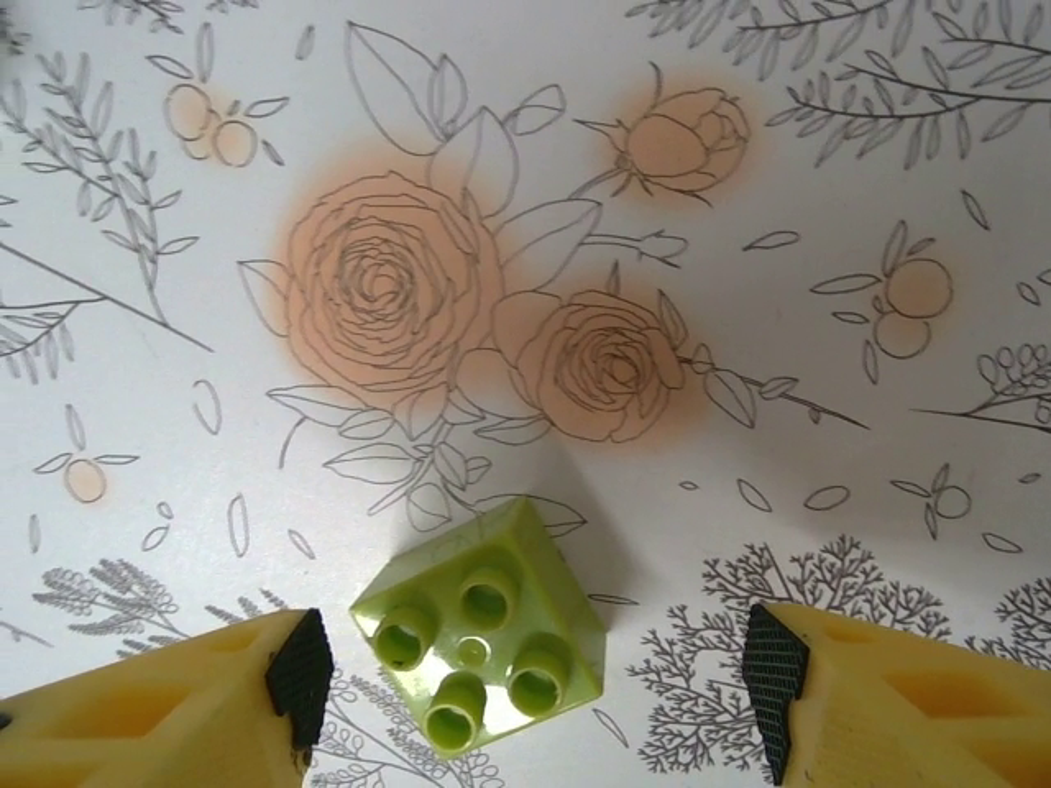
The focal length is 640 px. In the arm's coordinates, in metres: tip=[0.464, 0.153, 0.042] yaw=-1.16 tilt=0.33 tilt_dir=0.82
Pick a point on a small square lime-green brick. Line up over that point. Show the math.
Small square lime-green brick: at (480, 645)
Spot straight below the gripper: (545, 610)
Error right in the image ≈ -0.010 m
Error up in the image ≈ -0.006 m
Image right, in the arm's axes = (cos(yaw), sin(yaw)) = (cos(-1.16), sin(-1.16)) = (0.399, -0.917)
Image up, in the arm's axes = (-sin(yaw), cos(yaw)) = (0.917, 0.399)
Move = error right × image right + error up × image up = -0.010 × (0.399, -0.917) + (-0.006) × (0.917, 0.399) = (-0.009, 0.007) m
New position = tip + move = (0.464, 0.153) + (-0.009, 0.007) = (0.455, 0.160) m
Length of the move = √((-0.009)² + 0.007²) = 0.011 m
Lined up before the move (within 0.02 m)? 0.011 < 0.02, so yes
